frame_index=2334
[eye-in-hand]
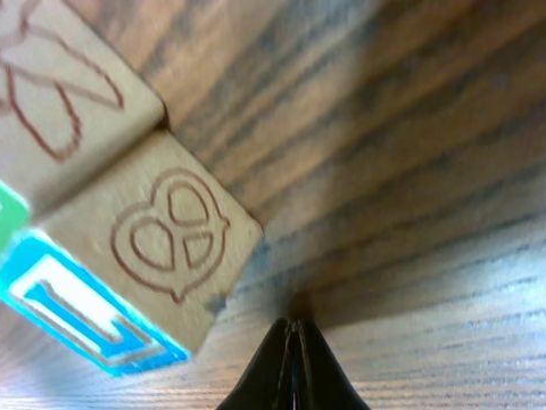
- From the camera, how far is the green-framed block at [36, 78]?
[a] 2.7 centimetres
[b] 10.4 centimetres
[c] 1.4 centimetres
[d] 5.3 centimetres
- d
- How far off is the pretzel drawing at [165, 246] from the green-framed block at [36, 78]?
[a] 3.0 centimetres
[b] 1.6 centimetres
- a
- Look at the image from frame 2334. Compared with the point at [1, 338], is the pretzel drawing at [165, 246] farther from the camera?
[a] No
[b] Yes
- a
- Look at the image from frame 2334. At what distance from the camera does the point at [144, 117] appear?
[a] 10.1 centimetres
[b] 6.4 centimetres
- b
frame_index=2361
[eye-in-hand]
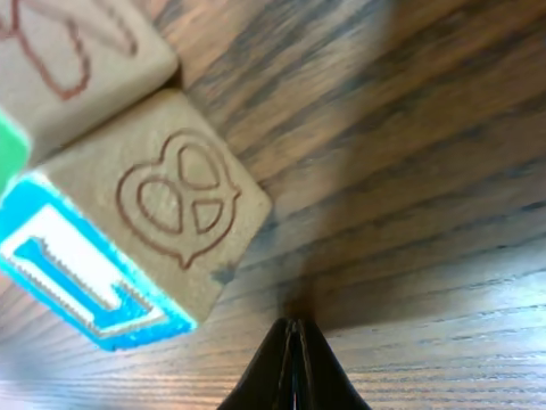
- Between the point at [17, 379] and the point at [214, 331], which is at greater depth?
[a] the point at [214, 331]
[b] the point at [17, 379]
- b
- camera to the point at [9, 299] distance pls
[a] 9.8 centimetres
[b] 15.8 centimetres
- b
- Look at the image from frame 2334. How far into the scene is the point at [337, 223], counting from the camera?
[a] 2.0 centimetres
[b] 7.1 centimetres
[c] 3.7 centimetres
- b
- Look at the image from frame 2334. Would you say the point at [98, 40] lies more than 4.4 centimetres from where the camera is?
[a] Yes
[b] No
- a
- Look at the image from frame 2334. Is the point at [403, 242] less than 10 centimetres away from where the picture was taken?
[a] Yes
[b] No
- a
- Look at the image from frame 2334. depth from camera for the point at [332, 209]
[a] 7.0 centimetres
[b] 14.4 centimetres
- a
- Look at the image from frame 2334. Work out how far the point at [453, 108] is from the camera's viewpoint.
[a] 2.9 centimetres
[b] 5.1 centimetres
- b
